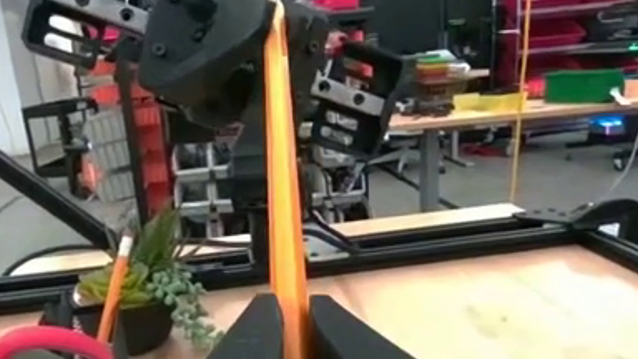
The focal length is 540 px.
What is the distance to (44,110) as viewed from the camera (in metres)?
4.41

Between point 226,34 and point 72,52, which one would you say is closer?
point 226,34

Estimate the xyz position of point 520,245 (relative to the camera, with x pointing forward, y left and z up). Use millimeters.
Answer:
(669, -234, -79)

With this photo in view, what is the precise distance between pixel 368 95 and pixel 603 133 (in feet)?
15.04

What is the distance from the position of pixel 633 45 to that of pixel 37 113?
14.876ft

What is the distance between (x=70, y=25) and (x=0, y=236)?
11.711ft

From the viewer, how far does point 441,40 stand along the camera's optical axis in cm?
445.1

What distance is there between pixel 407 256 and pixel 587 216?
0.716 feet

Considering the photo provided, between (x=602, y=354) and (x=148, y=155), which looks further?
(x=148, y=155)

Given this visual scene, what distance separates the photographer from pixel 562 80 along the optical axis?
243.4cm

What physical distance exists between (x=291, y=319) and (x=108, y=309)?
0.934ft

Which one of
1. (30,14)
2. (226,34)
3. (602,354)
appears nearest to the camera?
(226,34)

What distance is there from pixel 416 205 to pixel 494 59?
1.73 metres

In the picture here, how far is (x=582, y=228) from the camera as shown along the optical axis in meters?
0.68

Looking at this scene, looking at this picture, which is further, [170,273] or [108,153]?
[108,153]

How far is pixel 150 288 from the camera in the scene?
0.45 meters

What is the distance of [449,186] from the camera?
381.2cm

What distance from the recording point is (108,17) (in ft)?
0.79

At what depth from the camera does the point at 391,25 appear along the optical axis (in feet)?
14.28

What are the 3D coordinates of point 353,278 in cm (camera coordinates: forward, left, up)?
(61.3, -3.6, -11.2)

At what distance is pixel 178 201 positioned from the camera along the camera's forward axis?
82.64 inches

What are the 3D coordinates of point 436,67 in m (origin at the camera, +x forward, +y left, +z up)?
(2.690, -0.535, 0.522)

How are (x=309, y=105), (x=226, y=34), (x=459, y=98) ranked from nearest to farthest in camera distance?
1. (x=226, y=34)
2. (x=309, y=105)
3. (x=459, y=98)
